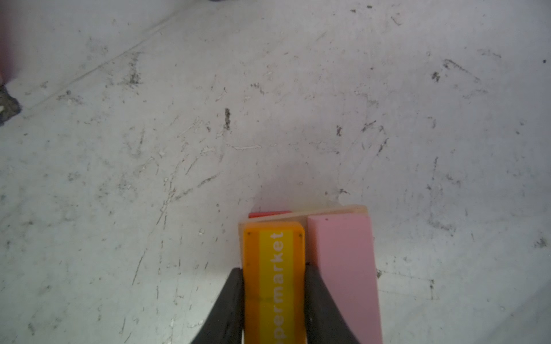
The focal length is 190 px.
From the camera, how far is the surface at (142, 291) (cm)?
Approximately 12.5 centimetres

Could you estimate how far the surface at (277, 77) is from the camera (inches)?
Approximately 5.8 inches

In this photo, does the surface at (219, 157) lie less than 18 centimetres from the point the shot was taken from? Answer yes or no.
Yes

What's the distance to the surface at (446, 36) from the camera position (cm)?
Approximately 16.5 centimetres

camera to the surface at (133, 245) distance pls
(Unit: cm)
Approximately 12.7 centimetres

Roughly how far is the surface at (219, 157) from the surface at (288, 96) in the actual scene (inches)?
Approximately 2.6 inches

